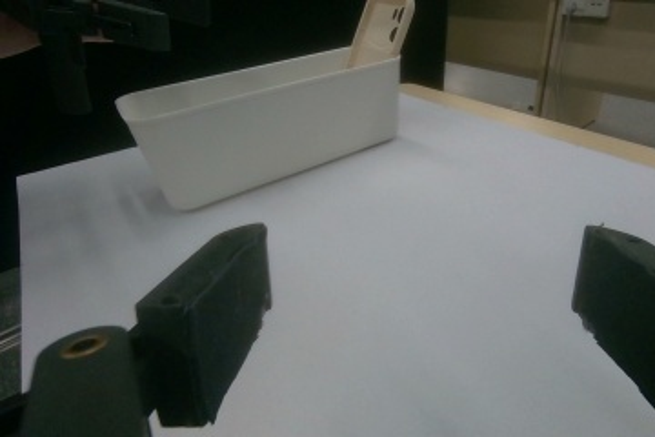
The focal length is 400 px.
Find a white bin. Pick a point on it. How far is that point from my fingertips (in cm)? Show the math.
Where the fingertips would meet: pixel (416, 241), depth ≈ 11.2 cm
White bin: pixel (233, 130), depth ≈ 35.7 cm
Forward = object depth − fingertip depth = 35.7 − 11.2 = 24.5 cm
Right of the fingertips ≈ -14.5 cm
Down from the fingertips ≈ -8.6 cm
Distance = √(forward² + right² + down²) = √(24.5² + (-14.5)² + (-8.6)²) = 29.7 cm
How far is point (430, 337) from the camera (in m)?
0.241
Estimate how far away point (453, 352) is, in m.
0.232
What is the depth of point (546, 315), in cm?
25.0
